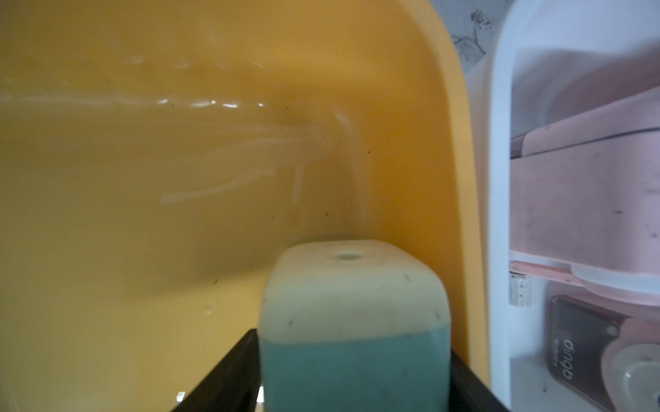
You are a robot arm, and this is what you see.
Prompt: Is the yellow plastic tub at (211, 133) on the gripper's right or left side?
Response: Left

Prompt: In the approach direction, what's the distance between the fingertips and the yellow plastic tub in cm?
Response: 6.0 centimeters

